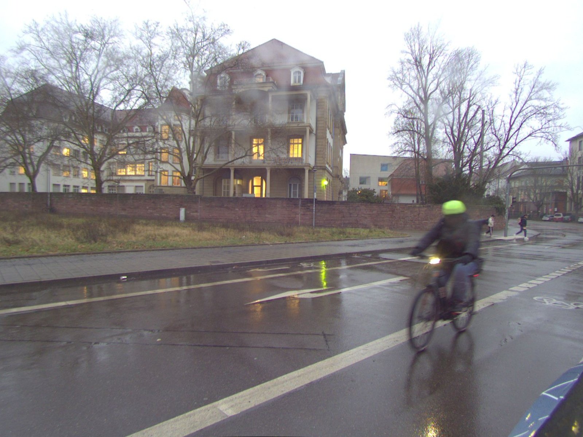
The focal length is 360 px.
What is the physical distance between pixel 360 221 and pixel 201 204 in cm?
1406

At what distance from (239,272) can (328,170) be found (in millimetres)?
37971

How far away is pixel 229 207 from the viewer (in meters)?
31.7

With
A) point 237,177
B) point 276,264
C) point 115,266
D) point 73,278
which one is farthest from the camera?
point 237,177

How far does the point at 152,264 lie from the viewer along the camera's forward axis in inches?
358

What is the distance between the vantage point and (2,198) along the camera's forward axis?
41440 millimetres

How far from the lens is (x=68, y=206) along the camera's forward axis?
120 feet

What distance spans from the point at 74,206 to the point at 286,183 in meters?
23.5

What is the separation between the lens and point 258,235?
16860mm

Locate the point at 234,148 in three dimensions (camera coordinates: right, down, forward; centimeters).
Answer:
(-677, -791, 4208)

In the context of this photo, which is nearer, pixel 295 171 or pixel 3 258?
pixel 3 258

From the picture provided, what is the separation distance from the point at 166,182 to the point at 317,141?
120 feet

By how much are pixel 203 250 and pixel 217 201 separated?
20520 millimetres

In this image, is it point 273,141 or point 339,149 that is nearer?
point 273,141

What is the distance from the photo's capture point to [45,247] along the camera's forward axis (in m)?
10.0

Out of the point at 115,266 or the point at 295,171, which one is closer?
the point at 115,266

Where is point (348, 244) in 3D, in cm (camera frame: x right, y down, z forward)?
(252, 109, 1624)

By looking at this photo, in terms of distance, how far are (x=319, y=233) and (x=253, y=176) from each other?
2631cm

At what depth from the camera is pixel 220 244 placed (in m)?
13.4

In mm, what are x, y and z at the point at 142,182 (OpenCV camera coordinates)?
(-30873, -7223, 72630)

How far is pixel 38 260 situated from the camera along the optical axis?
8579mm

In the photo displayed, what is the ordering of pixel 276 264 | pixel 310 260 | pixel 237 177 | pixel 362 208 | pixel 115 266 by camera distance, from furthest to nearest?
pixel 237 177
pixel 362 208
pixel 310 260
pixel 276 264
pixel 115 266

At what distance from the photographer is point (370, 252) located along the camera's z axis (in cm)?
1493
